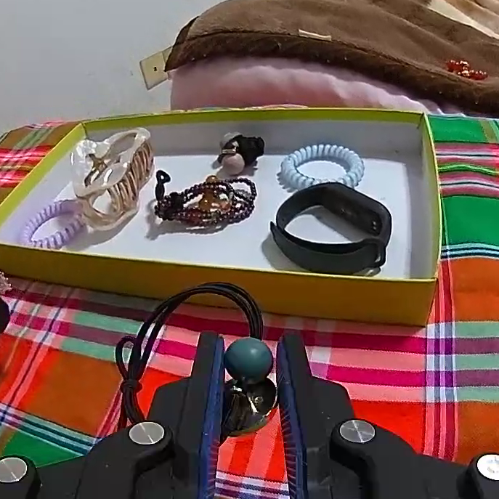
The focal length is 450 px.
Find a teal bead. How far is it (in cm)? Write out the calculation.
Location: (247, 357)
Opposite edges: (231, 344), (265, 377)
Apparent size = sqrt((265 - 231)^2 + (377 - 344)^2) = 47 px
Real size: about 1.2 cm
Depth = focal length * real size / apparent size = 450 * 1.2 / 47 = 11.5 cm
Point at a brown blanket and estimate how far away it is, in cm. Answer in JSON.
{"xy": [396, 23], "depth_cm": 50.9}
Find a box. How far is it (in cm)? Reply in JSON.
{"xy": [283, 289], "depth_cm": 20.1}
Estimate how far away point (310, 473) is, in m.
0.071
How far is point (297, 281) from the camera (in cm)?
19.4
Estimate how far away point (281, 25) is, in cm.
49.9
